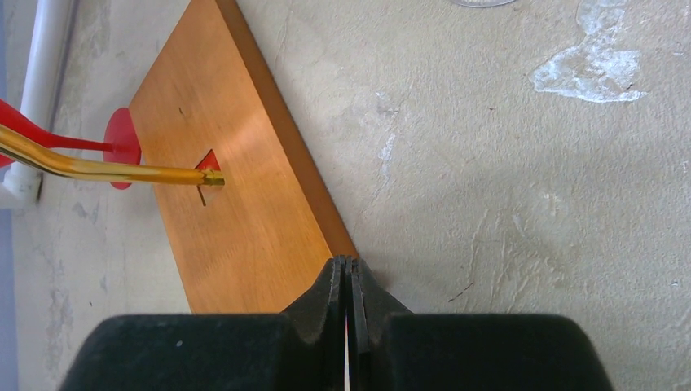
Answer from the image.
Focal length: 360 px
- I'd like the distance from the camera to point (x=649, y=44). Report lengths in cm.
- 10.9 centimeters
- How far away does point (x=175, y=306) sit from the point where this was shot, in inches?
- 10.5 inches
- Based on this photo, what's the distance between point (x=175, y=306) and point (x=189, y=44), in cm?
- 18.8 centimeters
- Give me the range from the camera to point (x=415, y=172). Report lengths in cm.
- 15.5 centimeters
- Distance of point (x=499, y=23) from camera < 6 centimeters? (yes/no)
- No
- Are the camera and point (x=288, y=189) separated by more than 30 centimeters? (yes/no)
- No
